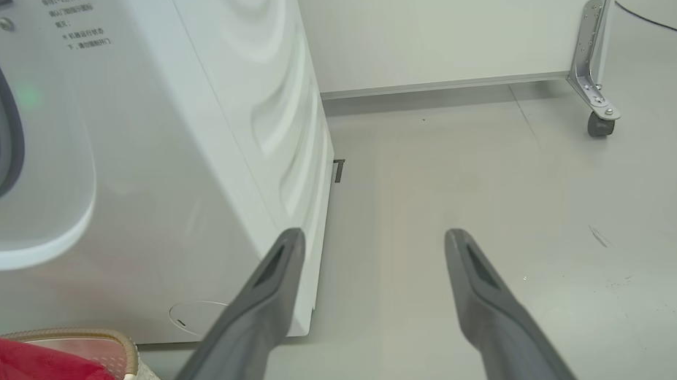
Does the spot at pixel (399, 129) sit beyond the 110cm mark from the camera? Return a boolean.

False

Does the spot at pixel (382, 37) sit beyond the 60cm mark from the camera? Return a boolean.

True

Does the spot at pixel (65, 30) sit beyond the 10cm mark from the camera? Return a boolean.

True

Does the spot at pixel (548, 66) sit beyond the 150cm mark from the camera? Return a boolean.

False

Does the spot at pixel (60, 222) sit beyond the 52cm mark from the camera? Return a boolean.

False

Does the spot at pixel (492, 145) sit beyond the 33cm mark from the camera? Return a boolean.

True

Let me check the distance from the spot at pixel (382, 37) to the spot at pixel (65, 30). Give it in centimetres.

The estimated distance from the spot at pixel (65, 30) to the spot at pixel (382, 37) is 64.7cm.

